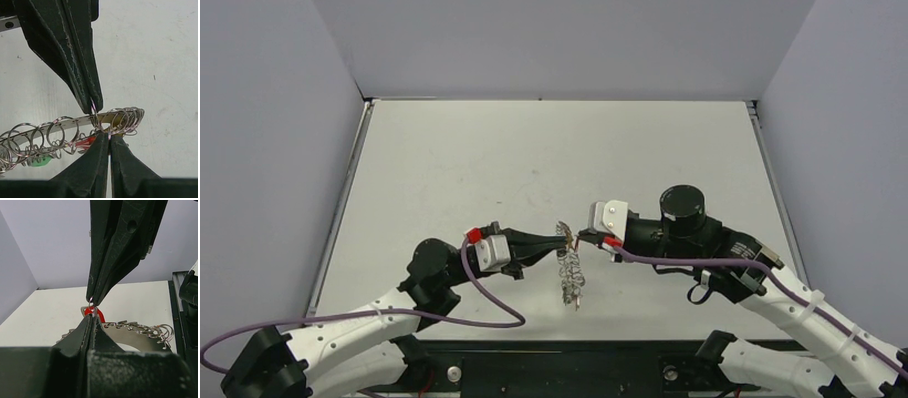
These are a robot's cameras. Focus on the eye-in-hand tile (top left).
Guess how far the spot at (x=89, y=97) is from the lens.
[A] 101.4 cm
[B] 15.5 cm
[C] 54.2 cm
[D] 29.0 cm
B
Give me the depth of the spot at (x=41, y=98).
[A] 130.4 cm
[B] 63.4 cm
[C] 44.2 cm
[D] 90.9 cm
C
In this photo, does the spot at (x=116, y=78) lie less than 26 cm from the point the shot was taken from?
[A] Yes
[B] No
B
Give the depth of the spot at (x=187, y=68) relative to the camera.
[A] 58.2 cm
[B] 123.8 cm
A
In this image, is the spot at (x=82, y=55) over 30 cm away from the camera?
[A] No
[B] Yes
A
